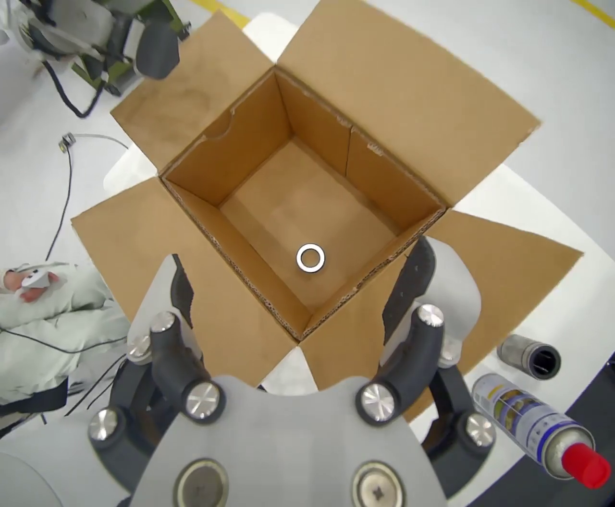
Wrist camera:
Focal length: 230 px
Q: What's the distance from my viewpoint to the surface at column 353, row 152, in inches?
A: around 13.4 inches
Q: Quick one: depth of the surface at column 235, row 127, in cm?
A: around 35.2 centimeters
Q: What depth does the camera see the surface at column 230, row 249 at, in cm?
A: around 32.1 centimeters
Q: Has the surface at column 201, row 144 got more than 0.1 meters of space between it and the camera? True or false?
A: true
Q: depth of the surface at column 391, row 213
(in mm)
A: around 393 millimeters
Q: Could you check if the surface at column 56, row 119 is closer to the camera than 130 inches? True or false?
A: true
